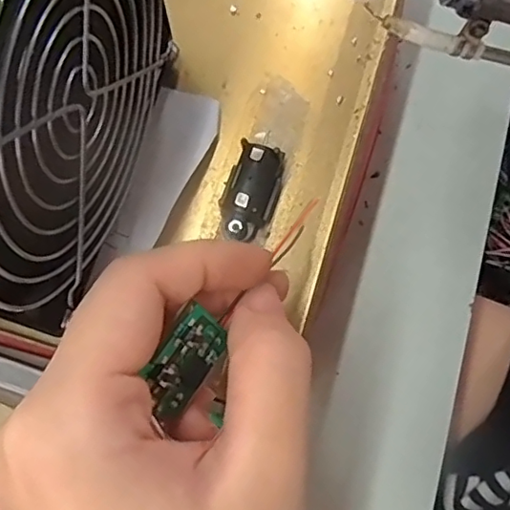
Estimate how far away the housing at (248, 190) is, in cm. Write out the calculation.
Edges: (265, 144), (236, 241)
Physical size ~ 3.5 cm
Apparent size = sqrt((265 - 236)**2 + (241 - 144)**2) = 101 px
Focal length ~ 570 px
Distance = focal length * physical size / apparent size = 570 * 3.5 / 101 = 19.8 cm
